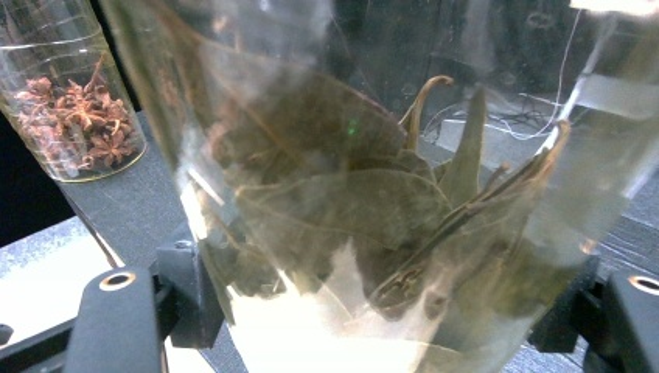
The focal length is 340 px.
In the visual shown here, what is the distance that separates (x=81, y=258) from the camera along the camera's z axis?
3.551 feet

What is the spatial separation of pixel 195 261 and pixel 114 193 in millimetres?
174

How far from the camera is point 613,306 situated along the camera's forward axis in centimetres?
6.1

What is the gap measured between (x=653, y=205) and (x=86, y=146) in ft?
1.142

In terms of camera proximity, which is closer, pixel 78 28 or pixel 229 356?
pixel 229 356

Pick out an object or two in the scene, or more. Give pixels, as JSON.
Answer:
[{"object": "leaf jar", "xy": [373, 193]}]

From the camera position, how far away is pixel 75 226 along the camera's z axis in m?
1.200

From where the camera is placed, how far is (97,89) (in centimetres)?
20.9

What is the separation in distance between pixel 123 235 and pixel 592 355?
0.200 metres

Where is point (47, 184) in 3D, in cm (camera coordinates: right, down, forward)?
(-85.9, -0.6, 102.2)

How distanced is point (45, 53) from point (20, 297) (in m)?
1.142

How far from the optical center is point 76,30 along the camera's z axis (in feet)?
0.647

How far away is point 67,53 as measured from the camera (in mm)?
196

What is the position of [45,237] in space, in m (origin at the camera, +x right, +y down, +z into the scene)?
(-0.984, 0.178, 1.165)

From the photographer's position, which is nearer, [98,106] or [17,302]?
[98,106]

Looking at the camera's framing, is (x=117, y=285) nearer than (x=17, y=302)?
Yes

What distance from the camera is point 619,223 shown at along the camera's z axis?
188 millimetres

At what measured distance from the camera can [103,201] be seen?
0.203 meters
